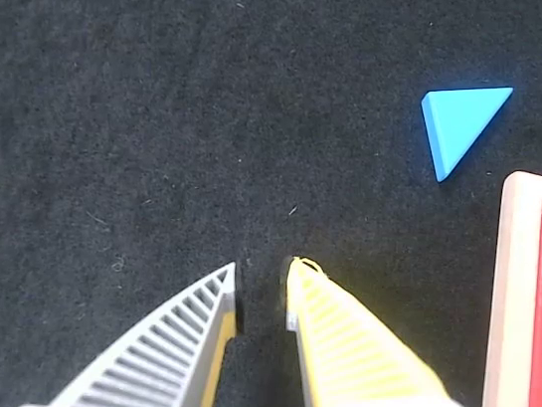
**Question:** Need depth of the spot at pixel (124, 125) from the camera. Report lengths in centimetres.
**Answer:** Somewhere near 17.0 cm.

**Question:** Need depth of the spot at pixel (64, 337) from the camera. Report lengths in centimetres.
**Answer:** Somewhere near 14.7 cm.

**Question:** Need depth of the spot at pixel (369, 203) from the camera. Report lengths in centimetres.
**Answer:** Somewhere near 16.5 cm.

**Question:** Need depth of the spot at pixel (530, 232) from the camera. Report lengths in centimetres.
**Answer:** Somewhere near 15.7 cm.

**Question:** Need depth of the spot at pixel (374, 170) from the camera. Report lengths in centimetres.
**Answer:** Somewhere near 16.9 cm.

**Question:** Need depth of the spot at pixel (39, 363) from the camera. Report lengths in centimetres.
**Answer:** Somewhere near 14.4 cm.

